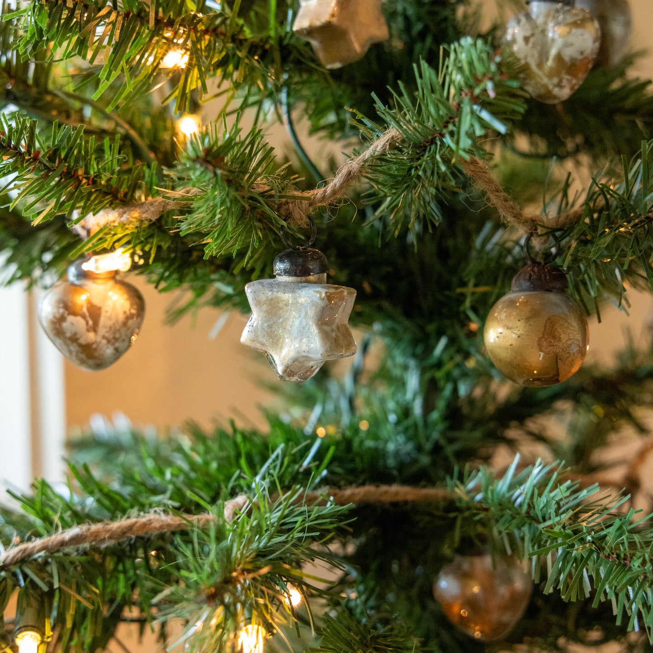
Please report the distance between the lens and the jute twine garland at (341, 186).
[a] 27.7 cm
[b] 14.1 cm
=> a
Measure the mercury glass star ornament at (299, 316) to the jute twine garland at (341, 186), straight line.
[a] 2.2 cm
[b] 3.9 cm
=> b
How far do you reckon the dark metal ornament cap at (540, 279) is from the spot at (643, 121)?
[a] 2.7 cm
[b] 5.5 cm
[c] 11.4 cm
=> c
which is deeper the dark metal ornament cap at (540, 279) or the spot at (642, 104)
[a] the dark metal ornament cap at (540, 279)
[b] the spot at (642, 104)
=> b
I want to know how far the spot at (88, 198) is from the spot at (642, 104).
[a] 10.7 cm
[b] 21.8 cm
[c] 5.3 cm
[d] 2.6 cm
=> b
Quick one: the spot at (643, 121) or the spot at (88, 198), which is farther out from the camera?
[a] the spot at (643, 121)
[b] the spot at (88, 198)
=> a
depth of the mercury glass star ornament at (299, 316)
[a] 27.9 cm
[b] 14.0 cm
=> a
